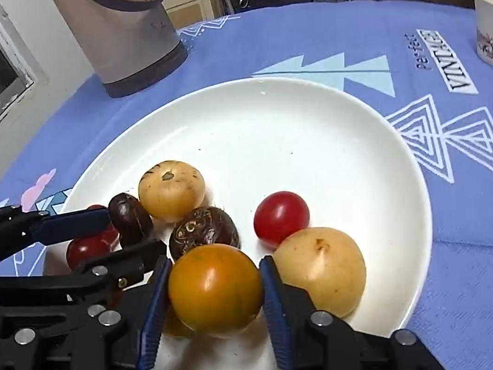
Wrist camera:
From the image, the width of the orange-yellow fruit at (214, 281) is estimated at 34 millimeters.
The nearer to the camera, of the beige thermos jug and the white plate, is the white plate.
The actual distance between the white plate at (259, 138) and the orange-yellow fruit at (214, 281) is close to 155 millimeters.
